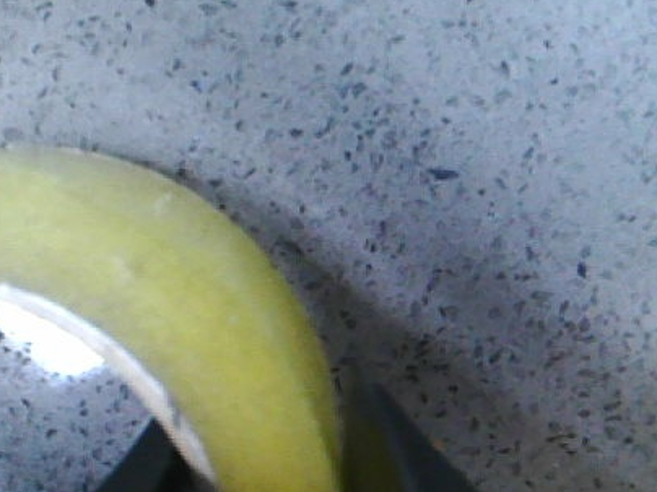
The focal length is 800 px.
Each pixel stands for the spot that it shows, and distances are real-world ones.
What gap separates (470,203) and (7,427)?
0.11m

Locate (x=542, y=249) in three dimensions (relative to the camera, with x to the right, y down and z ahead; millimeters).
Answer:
(45, 1, 174)

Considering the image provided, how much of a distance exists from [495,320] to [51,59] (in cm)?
10.7

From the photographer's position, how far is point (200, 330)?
0.09 m

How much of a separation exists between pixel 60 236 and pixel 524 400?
4.51 inches

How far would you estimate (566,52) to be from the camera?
0.570 ft

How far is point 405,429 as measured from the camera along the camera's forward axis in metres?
0.10

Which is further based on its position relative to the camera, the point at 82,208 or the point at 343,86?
the point at 343,86

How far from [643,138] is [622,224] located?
19mm

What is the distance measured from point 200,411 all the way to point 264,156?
82 millimetres

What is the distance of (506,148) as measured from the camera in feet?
0.56

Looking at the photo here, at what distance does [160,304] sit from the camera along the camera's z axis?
93 millimetres

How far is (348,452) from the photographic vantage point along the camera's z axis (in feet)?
0.37

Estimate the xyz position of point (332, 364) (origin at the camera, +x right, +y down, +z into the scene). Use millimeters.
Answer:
(1, 25, 168)

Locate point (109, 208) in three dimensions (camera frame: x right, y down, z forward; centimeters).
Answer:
(-2.6, -0.4, 9.4)

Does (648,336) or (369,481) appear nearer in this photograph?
(369,481)

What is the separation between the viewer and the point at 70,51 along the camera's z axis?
0.524ft

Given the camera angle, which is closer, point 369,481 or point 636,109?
point 369,481

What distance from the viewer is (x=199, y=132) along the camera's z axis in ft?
0.54

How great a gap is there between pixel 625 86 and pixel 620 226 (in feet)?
0.10

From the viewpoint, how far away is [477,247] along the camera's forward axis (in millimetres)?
172
